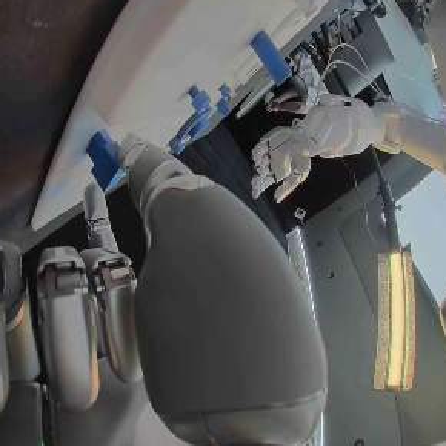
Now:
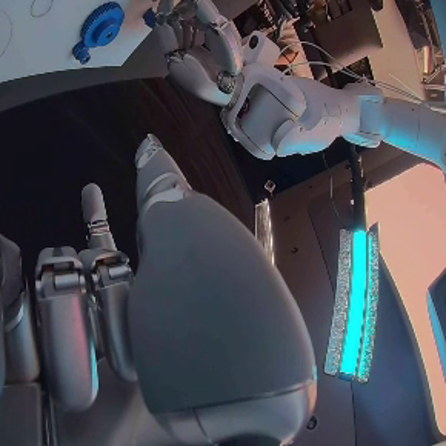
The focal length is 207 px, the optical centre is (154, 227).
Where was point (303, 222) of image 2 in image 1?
[337, 245]
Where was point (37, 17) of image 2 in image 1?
[163, 128]
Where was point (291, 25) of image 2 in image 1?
[308, 57]
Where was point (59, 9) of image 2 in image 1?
[176, 119]
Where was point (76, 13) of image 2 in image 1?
[183, 118]
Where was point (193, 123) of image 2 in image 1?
[223, 165]
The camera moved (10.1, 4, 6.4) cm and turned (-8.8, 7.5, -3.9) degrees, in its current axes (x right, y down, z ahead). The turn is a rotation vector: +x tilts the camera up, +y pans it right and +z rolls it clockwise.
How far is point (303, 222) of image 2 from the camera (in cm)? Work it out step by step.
Match in image 1: (337, 245)
Lens distortion: too large to triangulate
Estimated depth: about 179.2 cm
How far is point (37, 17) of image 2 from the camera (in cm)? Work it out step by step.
Match in image 1: (163, 128)
Lens distortion: too large to triangulate
Estimated depth: about 14.1 cm
